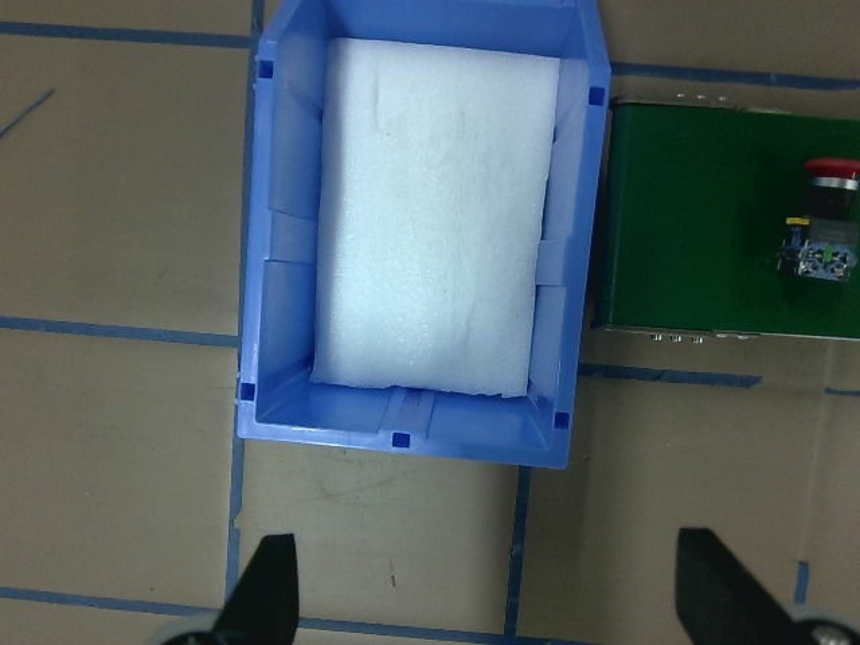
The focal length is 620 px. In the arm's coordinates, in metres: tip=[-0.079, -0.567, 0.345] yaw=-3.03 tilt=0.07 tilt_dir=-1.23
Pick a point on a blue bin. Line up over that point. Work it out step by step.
Blue bin: at (282, 406)
Spot straight below the gripper: (460, 381)
Gap right in the picture ≈ -0.119 m
Gap up in the picture ≈ -0.005 m
Picture right, in the arm's axes = (cos(yaw), sin(yaw)) = (cos(-3.03), sin(-3.03)) = (-0.994, -0.111)
Picture up, in the arm's axes = (-sin(yaw), cos(yaw)) = (0.111, -0.994)
Move = gap right × picture right + gap up × picture up = -0.119 × (-0.994, -0.111) + (-0.005) × (0.111, -0.994) = (0.118, 0.018) m
New position = tip + move = (-0.079, -0.567) + (0.118, 0.018) = (0.039, -0.549) m
Distance to move = √(0.118² + 0.018²) = 0.119 m
Lined up before moving (within 0.02 m)? 0.119 ≥ 0.02, so no
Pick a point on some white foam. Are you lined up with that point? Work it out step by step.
White foam: at (437, 133)
Spot straight below the gripper: (460, 381)
Gap right in the picture ≈ -0.013 m
Gap up in the picture ≈ 0.188 m
Picture right, in the arm's axes = (cos(yaw), sin(yaw)) = (cos(-3.03), sin(-3.03)) = (-0.994, -0.111)
Picture up, in the arm's axes = (-sin(yaw), cos(yaw)) = (0.111, -0.994)
Move = gap right × picture right + gap up × picture up = -0.013 × (-0.994, -0.111) + 0.188 × (0.111, -0.994) = (0.034, -0.185) m
New position = tip + move = (-0.079, -0.567) + (0.034, -0.185) = (-0.045, -0.752) m
Distance to move = √(0.034² + (-0.185)²) = 0.188 m
Lined up (within 0.02 m)? 0.188 ≥ 0.02, so no
